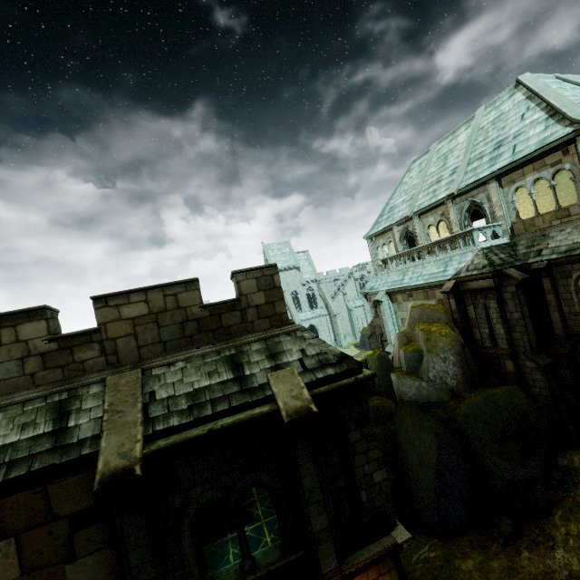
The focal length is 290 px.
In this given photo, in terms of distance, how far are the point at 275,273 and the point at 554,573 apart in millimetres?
13999

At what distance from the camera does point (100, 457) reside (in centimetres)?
589

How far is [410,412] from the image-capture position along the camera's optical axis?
1543 centimetres

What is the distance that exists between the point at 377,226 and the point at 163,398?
26.8 meters

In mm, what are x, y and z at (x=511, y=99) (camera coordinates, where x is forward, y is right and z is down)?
(18375, 14040, -12087)

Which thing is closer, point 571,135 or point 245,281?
point 245,281

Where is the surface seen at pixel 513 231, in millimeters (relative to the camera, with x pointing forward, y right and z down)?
(16766, 12915, -3379)

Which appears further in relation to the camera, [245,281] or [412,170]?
[412,170]

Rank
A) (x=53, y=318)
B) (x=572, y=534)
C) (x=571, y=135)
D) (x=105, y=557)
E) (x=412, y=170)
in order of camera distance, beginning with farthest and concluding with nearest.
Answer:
(x=412, y=170), (x=571, y=135), (x=572, y=534), (x=53, y=318), (x=105, y=557)

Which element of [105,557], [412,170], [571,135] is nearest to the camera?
[105,557]

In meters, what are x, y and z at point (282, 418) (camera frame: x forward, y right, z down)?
(6.65, -0.18, 2.94)

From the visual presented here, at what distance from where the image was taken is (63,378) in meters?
7.12

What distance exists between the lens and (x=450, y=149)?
22.5 m

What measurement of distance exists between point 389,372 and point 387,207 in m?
17.1

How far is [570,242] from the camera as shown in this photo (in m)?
13.7

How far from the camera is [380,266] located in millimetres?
29375

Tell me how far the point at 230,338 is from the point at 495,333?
1477 cm

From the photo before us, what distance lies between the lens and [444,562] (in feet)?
37.7

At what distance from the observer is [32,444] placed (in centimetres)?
611

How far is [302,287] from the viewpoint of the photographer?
53.8 metres

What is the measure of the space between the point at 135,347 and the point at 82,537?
154 inches

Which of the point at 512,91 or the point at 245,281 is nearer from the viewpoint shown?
the point at 245,281

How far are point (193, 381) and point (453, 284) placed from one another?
1536cm
